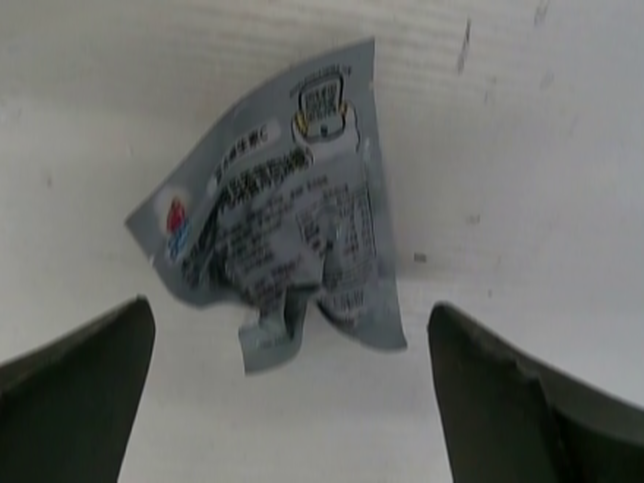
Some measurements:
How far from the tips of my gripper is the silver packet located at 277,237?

About 0.03 m

